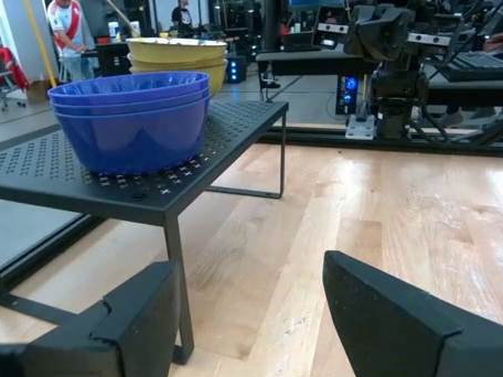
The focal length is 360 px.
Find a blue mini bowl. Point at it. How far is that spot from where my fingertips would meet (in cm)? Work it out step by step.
Where the fingertips would meet: pixel (249, 264), depth ≈ 11.0 cm
Blue mini bowl: pixel (128, 142), depth ≈ 23.6 cm
Ahead = object depth - fingertip depth = 23.6 - 11.0 = 12.6 cm
Right of the fingertips ≈ -6.8 cm
Down from the fingertips ≈ -5.8 cm
Straight-line distance = √(ahead² + right² + down²) = √(12.6² + (-6.8)² + (-5.8)²) = 15.4 cm
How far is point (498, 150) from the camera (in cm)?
59.0
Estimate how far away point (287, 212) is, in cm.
46.9
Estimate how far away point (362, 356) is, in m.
0.082
